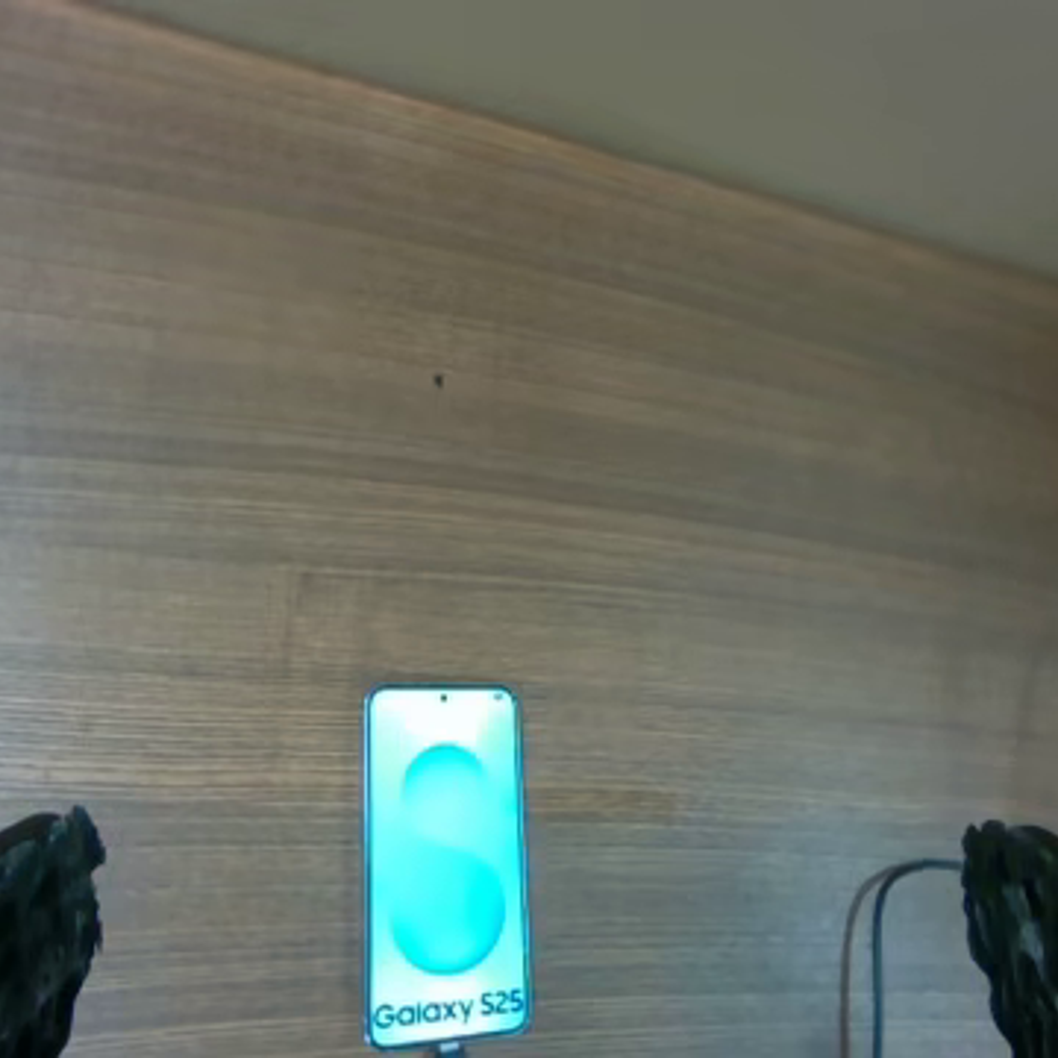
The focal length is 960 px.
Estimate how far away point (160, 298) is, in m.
0.444
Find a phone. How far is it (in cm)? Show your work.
Pixel: (445, 818)
Opposite edges: (366, 867), (524, 864)
Apparent size = √((524 − 366)² + (867 − 864)²) = 158 px
Actual size ≈ 6.9 cm
Distance from the camera = focal length × actual size / apparent size = 960 × 6.9 / 158 = 41.9 cm
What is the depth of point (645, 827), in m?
0.452
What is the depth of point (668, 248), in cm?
56.7
